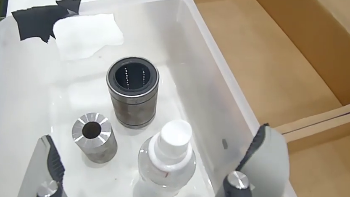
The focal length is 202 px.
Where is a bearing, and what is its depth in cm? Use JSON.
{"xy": [133, 91], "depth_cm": 18.7}
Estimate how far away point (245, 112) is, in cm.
14.9
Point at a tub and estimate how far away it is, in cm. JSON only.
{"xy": [209, 41], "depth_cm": 17.9}
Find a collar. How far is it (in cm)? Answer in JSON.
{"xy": [94, 136], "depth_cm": 19.4}
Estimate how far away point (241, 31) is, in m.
0.316
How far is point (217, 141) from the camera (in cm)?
18.9
